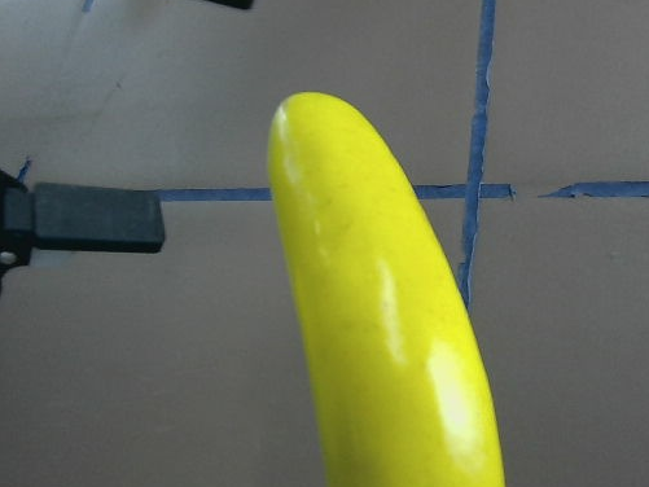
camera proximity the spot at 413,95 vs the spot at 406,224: The spot at 406,224.
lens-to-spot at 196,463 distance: 37.0 cm.
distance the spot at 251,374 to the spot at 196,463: 6.2 cm.
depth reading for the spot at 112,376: 42.1 cm.
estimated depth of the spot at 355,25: 46.6 cm.
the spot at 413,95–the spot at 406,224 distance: 31.3 cm.
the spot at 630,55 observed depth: 37.0 cm.
